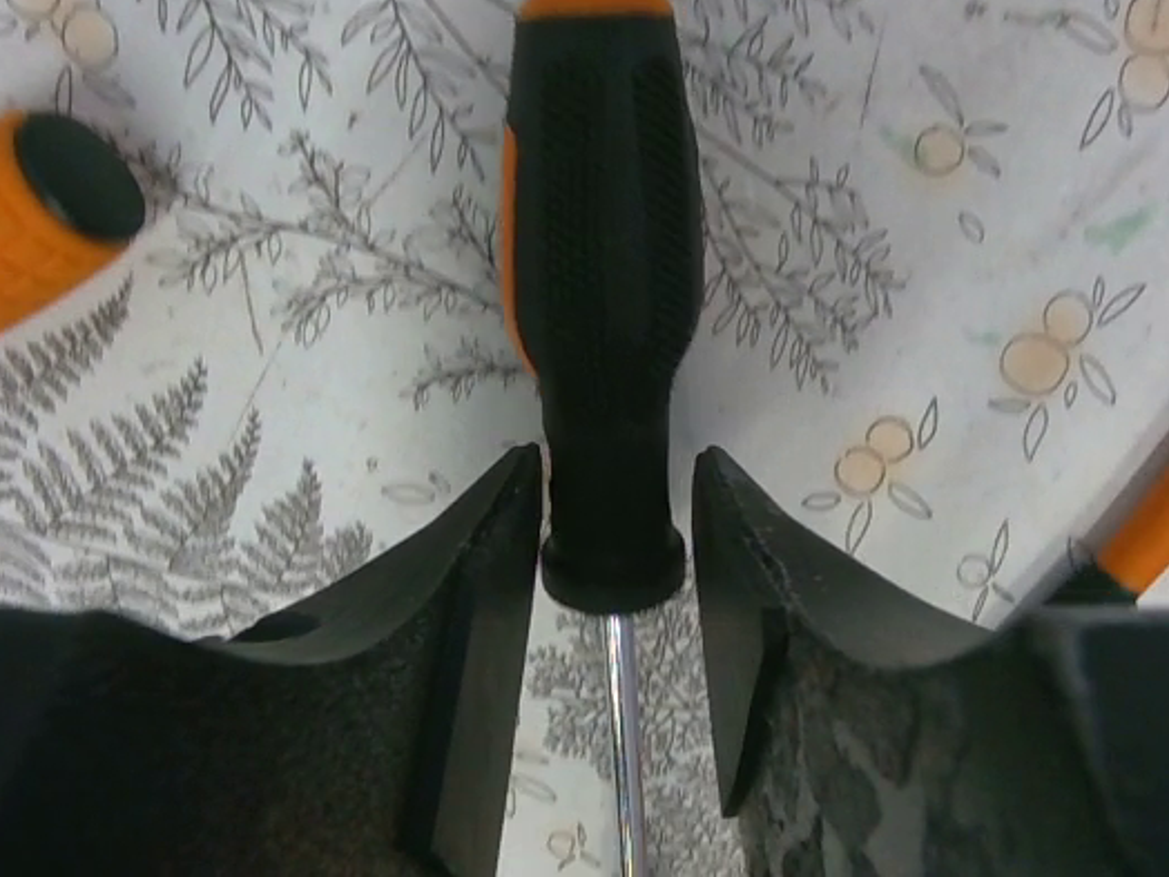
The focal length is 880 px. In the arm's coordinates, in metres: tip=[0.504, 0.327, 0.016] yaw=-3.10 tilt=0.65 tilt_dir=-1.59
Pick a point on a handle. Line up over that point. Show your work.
Handle: at (23, 206)
Going straight down, the gripper lands at: (615, 460)
Gap right in the image ≈ -0.082 m
Gap up in the image ≈ 0.044 m
Image right, in the arm's axes = (cos(yaw), sin(yaw)) = (cos(-3.10), sin(-3.10)) = (-0.999, -0.042)
Image up, in the arm's axes = (-sin(yaw), cos(yaw)) = (0.042, -0.999)
Move = gap right · image right + gap up · image up = -0.082 · (-0.999, -0.042) + 0.044 · (0.042, -0.999) = (0.084, -0.041) m
Goal = tip + move = (0.504, 0.327) + (0.084, -0.041) = (0.588, 0.286) m
Distance to move = √(0.084² + (-0.041)²) = 0.093 m
Lined up before the move (within 0.02 m)? 0.093 ≥ 0.02, so no
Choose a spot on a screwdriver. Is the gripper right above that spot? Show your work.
Screwdriver: at (603, 268)
Going straight down, the gripper lands at: (615, 460)
Gap right in the image ≈ -0.003 m
Gap up in the image ≈ 0.035 m
Image right, in the arm's axes = (cos(yaw), sin(yaw)) = (cos(-3.10), sin(-3.10)) = (-0.999, -0.042)
Image up, in the arm's axes = (-sin(yaw), cos(yaw)) = (0.042, -0.999)
Move = gap right · image right + gap up · image up = -0.003 · (-0.999, -0.042) + 0.035 · (0.042, -0.999) = (0.004, -0.035) m
Goal = tip + move = (0.504, 0.327) + (0.004, -0.035) = (0.508, 0.292) m
Distance to move = √(0.004² + (-0.035)²) = 0.035 m
Lined up (within 0.02 m)? 0.035 ≥ 0.02, so no
